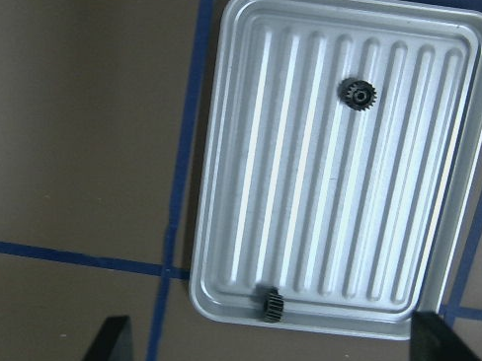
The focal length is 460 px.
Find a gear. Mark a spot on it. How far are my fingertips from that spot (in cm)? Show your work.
Where the fingertips would meet: pixel (267, 324), depth ≈ 16.0 cm
Gear: pixel (358, 95), depth ≈ 33.7 cm
Ahead = object depth - fingertip depth = 33.7 - 16.0 = 17.7 cm
Right of the fingertips ≈ 7.9 cm
Down from the fingertips ≈ -10.4 cm
Straight-line distance = sqrt(ahead^2 + right^2 + down^2) = sqrt(17.7^2 + 7.9^2 + (-10.4)^2) = 22.0 cm
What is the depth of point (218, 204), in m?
0.36
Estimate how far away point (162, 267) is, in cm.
37.3
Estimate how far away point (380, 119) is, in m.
0.34
